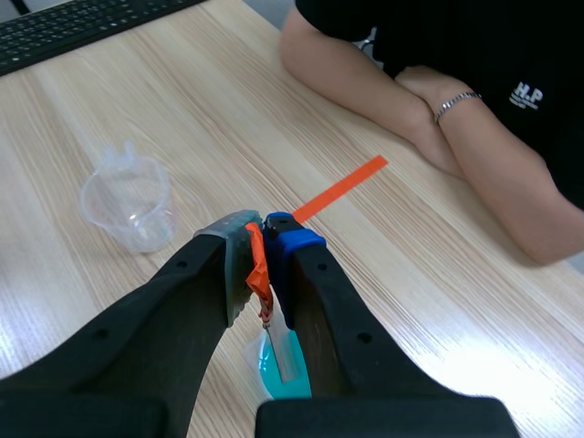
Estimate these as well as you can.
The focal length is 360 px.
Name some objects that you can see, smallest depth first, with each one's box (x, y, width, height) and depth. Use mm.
- silver bracelet: [434, 91, 48, 32]; 463 mm
- clear plastic cup: [80, 142, 96, 111]; 473 mm
- orange strip: [293, 155, 95, 69]; 485 mm
- black keyboard: [0, 0, 203, 76]; 614 mm

